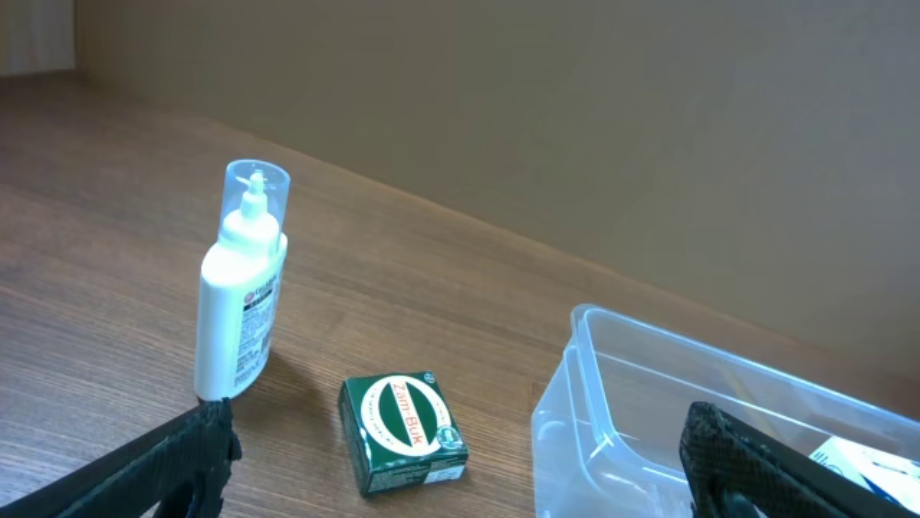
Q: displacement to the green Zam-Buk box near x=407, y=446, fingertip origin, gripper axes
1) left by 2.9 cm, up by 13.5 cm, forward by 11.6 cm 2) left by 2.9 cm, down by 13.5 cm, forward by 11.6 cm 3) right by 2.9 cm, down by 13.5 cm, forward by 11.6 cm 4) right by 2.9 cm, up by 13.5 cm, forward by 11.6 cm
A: 2
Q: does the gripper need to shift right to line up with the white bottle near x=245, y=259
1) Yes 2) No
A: 2
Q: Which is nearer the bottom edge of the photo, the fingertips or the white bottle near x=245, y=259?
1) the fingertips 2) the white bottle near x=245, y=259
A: 1
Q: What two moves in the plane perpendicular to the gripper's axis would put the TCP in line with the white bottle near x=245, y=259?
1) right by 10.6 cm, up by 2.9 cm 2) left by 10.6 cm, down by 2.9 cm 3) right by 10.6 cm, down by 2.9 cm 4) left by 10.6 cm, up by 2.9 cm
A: 2
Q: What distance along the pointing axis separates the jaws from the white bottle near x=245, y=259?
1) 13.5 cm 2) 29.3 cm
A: 1
